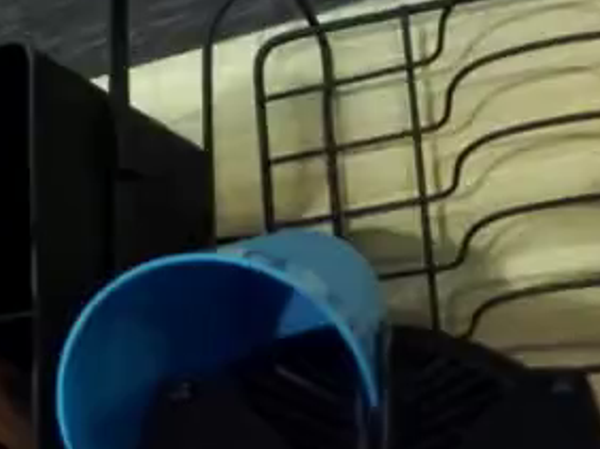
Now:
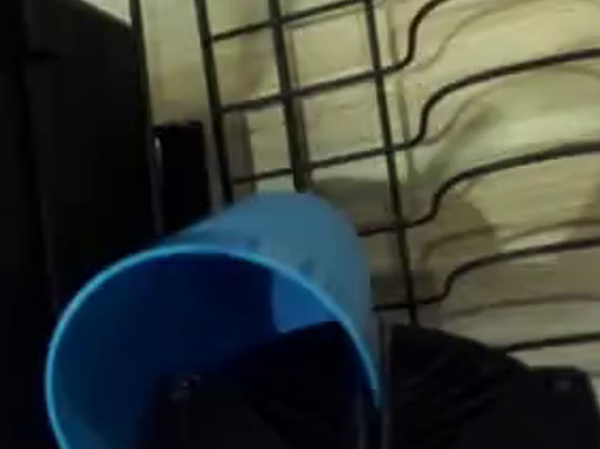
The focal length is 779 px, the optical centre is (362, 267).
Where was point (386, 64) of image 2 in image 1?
[430, 193]
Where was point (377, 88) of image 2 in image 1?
[421, 213]
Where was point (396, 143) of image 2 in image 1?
[438, 264]
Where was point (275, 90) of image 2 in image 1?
[326, 210]
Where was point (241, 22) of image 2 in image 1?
[298, 148]
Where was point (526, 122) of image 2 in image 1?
[559, 252]
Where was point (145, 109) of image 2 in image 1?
[211, 218]
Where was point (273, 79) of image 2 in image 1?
[324, 200]
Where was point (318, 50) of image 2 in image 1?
[367, 176]
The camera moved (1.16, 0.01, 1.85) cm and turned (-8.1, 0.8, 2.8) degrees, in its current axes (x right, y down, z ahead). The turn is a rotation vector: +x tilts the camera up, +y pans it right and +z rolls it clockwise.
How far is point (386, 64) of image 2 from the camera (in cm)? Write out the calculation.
Same point in image 1: (430, 193)
Lens distortion: small
Corrected for the turn = (430, 193) rotated by (8.1, -0.8, -2.8) degrees = (414, 77)
Shift in x = 414 - 386 = 28 px
Pixels from centre = 414 - 362 = 52 px
Depth = (focal length · move right - pixels from centre · move ahead) / shift = (779 · 1.16 - 52 · 1.85) / 28 = (903.64 - 96.2) / 28 = 807.44 / 28 = 28.8 cm
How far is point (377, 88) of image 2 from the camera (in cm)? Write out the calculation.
Same point in image 1: (421, 213)
Lens distortion: small
Corrected for the turn = (421, 213) rotated by (8.1, -0.8, -2.8) degrees = (406, 98)
Shift in x = 406 - 377 = 29 px
Pixels from centre = 406 - 362 = 44 px
Depth = (focal length · move right - pixels from centre · move ahead) / shift = (779 · 1.16 - 44 · 1.85) / 29 = (903.64 - 81.4) / 29 = 822.24 / 29 = 28.4 cm
